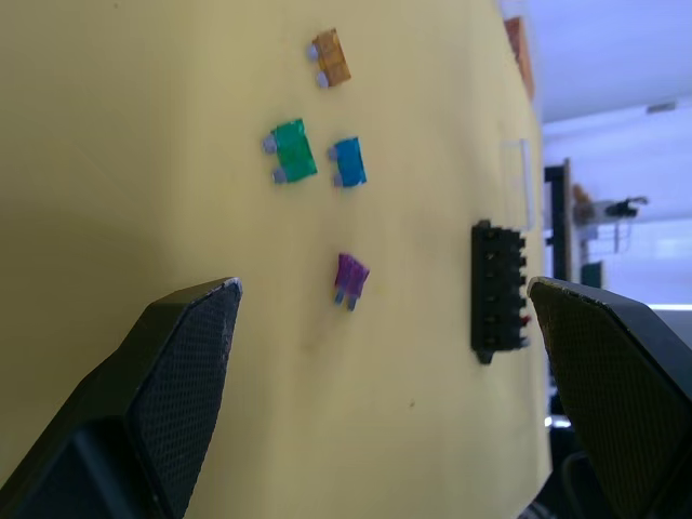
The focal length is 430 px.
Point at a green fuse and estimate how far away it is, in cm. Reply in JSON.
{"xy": [287, 141], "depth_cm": 13.8}
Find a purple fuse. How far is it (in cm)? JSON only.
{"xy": [351, 275], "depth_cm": 16.7}
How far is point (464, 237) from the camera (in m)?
0.321
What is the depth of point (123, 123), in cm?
9.4
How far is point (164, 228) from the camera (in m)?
0.101
